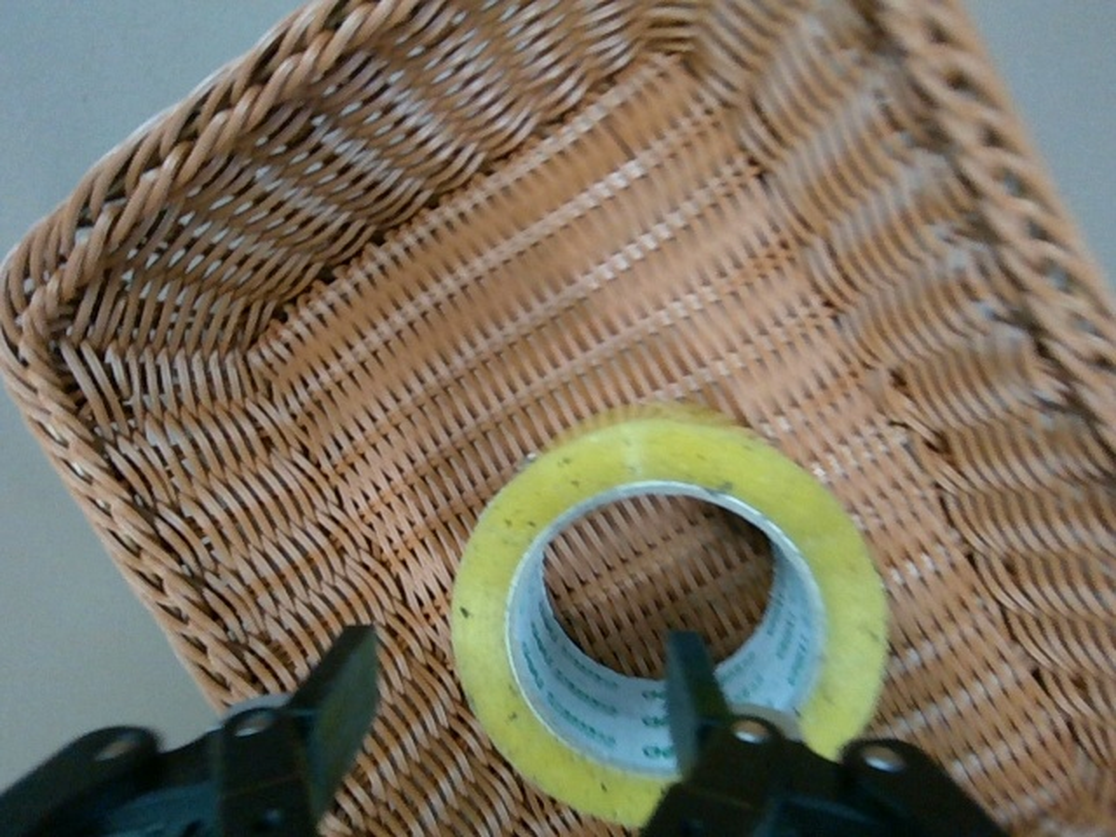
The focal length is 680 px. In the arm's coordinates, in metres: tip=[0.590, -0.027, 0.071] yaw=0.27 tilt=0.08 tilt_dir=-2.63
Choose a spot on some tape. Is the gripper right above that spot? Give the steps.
Tape: at (579, 728)
Going straight down, the gripper lands at: (536, 630)
Error right in the image ≈ 0.013 m
Error up in the image ≈ -0.028 m
Image right, in the arm's axes = (cos(yaw), sin(yaw)) = (cos(0.27), sin(0.27)) = (0.964, 0.267)
Image up, in the arm's axes = (-sin(yaw), cos(yaw)) = (-0.267, 0.964)
Move = error right × image right + error up × image up = 0.013 × (0.964, 0.267) + (-0.028) × (-0.267, 0.964) = (0.020, -0.024) m
Target = tip + move = (0.590, -0.027) + (0.020, -0.024) = (0.610, -0.051) m
Distance to move = √(0.020² + (-0.024)²) = 0.031 m
Lined up (within 0.02 m)? 0.031 ≥ 0.02, so no
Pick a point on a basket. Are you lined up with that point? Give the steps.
Basket: at (436, 231)
Going straight down, the gripper lands at: (536, 630)
Error right in the image ≈ -0.032 m
Error up in the image ≈ 0.119 m
Image right, in the arm's axes = (cos(yaw), sin(yaw)) = (cos(0.27), sin(0.27)) = (0.964, 0.267)
Image up, in the arm's axes = (-sin(yaw), cos(yaw)) = (-0.267, 0.964)
Move = error right × image right + error up × image up = -0.032 × (0.964, 0.267) + 0.119 × (-0.267, 0.964) = (-0.063, 0.106) m
Target = tip + move = (0.590, -0.027) + (-0.063, 0.106) = (0.527, 0.079) m
Distance to move = √((-0.063)² + 0.106²) = 0.123 m
Lined up (within 0.02 m)? 0.123 ≥ 0.02, so no
